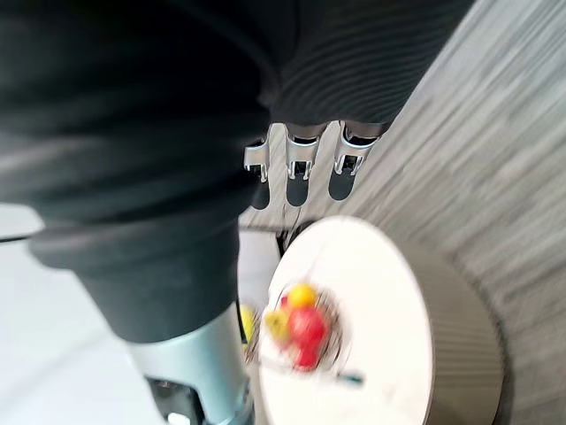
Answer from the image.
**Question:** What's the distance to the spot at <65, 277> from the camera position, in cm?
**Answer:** The camera is 93.1 cm from the spot at <65, 277>.

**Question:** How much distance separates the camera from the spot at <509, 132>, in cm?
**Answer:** Around 61.5 cm.

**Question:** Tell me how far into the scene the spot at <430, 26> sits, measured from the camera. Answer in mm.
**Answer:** It's about 62 mm away.

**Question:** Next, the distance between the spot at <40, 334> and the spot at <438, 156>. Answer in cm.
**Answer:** About 127.6 cm.

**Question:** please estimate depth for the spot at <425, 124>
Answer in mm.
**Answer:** Somewhere near 833 mm.

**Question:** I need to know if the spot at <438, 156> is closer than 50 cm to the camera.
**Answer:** nope

